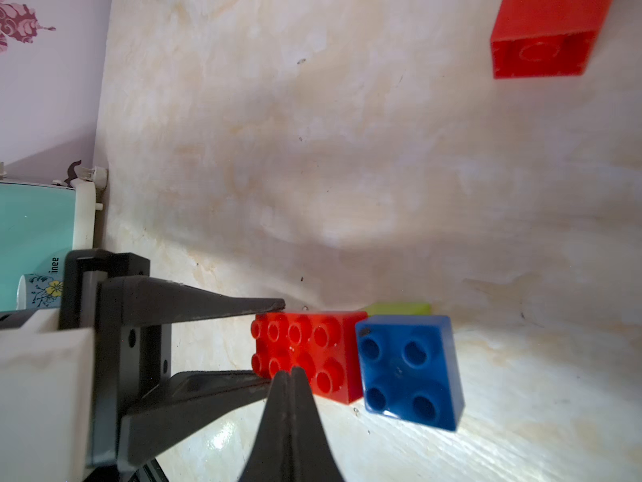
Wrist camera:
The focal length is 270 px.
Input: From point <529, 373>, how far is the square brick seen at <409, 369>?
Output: 70 millimetres
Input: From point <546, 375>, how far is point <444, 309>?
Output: 44 millimetres
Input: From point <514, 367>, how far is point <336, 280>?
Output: 97 millimetres
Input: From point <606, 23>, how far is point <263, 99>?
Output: 205 millimetres
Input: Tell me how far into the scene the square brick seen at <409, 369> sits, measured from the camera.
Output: 102 millimetres
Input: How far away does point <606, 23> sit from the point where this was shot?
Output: 123 millimetres
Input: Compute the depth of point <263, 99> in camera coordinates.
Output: 233 millimetres
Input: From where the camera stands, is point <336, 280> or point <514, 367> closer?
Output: point <514, 367>
